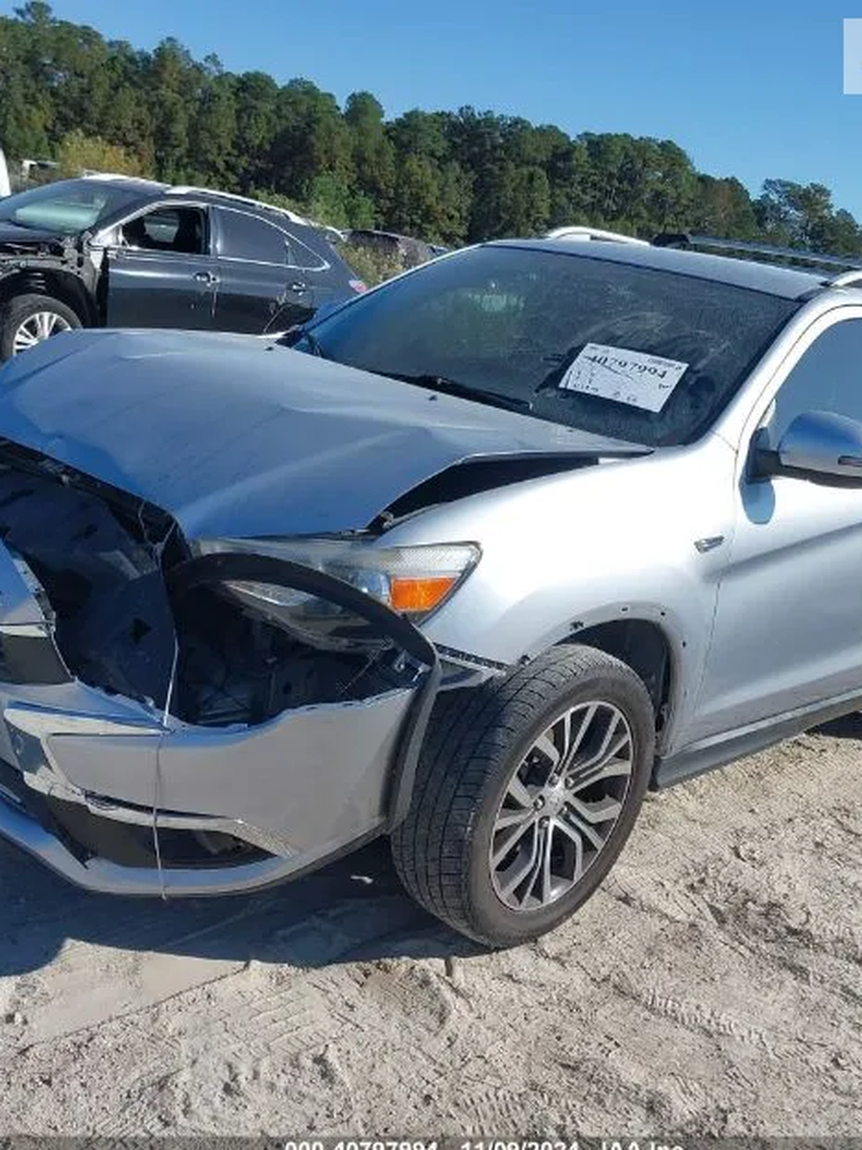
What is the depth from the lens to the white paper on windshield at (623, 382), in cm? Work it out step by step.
Opposite edges: (569, 364), (674, 389)
True size across the view ≈ 33.5 cm
Size in pixels = √((674 - 569)² + (389 - 364)²) = 108 px
Focal length ≈ 1330 px
Depth = focal length · true size / size in pixels = 1330 · 33.5 / 108 = 412.5 cm
